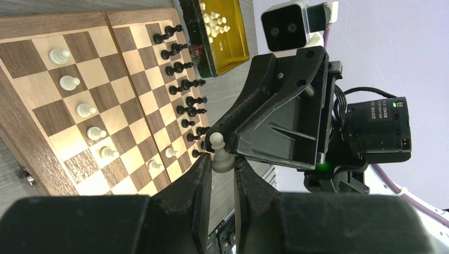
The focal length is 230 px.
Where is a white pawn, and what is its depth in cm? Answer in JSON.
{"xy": [223, 160], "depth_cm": 13.9}
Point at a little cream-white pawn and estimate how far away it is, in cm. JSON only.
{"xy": [69, 82], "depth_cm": 24.2}
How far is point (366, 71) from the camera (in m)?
0.639
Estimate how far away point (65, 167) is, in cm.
24.6
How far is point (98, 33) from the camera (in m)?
0.275
